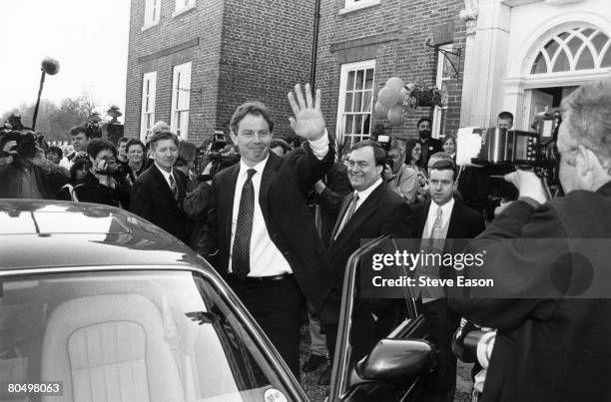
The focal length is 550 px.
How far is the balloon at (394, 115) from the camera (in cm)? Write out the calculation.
Edges: (396, 105), (396, 125)
Physical span ≈ 33.8 cm
Span in the image = 125 - 105 = 20 px
Distance = focal length × physical span / span in the image = 550 × 33.8 / 20 = 929.5 cm
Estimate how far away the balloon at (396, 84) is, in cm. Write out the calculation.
Edges: (385, 83), (405, 83)
Physical span ≈ 31.8 cm
Span in the image = 405 - 385 = 20 px
Distance = focal length × physical span / span in the image = 550 × 31.8 / 20 = 874.5 cm
